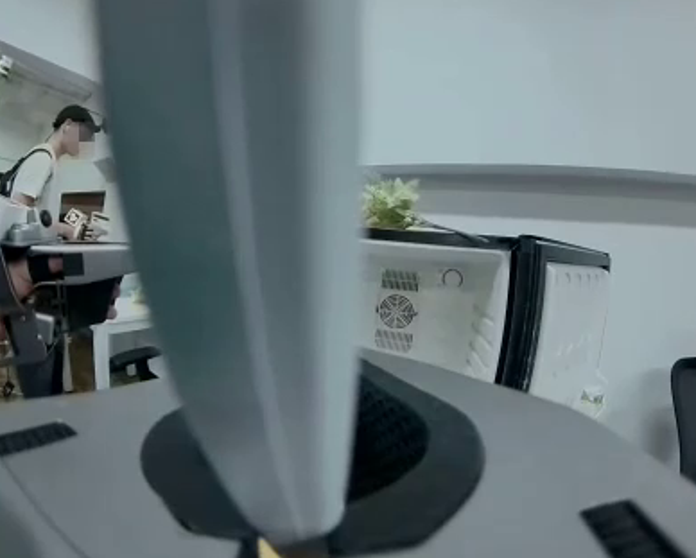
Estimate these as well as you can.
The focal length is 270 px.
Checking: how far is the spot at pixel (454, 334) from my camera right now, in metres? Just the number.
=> 0.642
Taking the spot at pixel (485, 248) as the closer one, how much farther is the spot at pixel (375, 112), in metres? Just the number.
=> 0.484
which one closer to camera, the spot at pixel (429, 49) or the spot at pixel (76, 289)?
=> spot at pixel (76, 289)
